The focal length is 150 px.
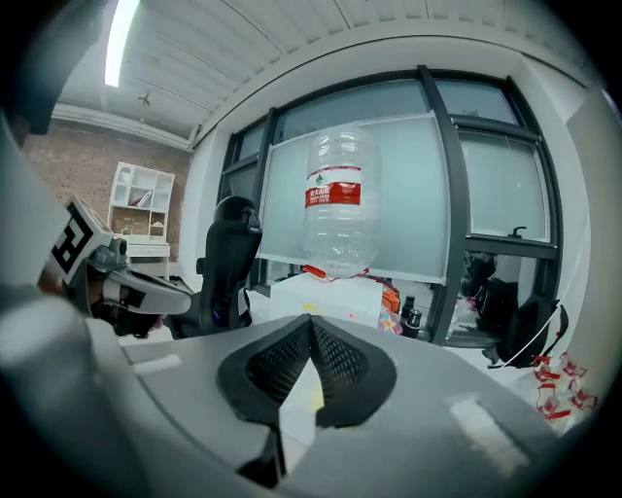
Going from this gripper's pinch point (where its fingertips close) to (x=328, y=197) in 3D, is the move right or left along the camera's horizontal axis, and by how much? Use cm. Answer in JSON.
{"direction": "right", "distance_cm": 5.3}

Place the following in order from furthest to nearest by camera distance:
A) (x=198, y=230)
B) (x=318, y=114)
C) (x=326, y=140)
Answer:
(x=198, y=230)
(x=318, y=114)
(x=326, y=140)

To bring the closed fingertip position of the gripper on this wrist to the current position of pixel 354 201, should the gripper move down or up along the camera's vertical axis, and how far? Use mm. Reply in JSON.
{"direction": "up", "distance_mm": 159}

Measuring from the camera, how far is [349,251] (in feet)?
1.188

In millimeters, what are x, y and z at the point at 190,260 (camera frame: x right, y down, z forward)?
(-1807, 215, 1843)

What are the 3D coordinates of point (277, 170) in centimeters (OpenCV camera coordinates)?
(-33.8, -77.3, 139.6)

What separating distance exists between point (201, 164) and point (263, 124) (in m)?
1.139

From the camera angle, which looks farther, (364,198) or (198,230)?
(198,230)

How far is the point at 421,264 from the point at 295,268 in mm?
1035

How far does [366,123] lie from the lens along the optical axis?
0.946 m

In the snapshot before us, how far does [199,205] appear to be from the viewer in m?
1.693

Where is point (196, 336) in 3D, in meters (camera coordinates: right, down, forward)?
(-0.582, 0.463, 0.572)

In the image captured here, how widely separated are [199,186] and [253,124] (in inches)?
46.45

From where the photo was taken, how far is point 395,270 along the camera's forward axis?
0.886 meters

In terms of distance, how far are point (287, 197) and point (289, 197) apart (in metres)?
0.023

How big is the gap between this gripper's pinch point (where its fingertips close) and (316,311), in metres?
0.247

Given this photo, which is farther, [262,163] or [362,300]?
[262,163]

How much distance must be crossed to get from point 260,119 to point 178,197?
204.8cm

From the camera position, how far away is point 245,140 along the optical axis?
6.053 ft

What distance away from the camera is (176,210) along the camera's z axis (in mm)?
2135

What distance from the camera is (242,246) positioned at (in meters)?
0.775

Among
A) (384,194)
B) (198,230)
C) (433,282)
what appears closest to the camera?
(433,282)

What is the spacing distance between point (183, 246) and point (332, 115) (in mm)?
2865

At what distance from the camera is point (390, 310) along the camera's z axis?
2.454 feet

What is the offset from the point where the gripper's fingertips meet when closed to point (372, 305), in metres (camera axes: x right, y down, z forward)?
(0.147, 0.082, 0.197)

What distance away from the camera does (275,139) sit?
1.472 metres
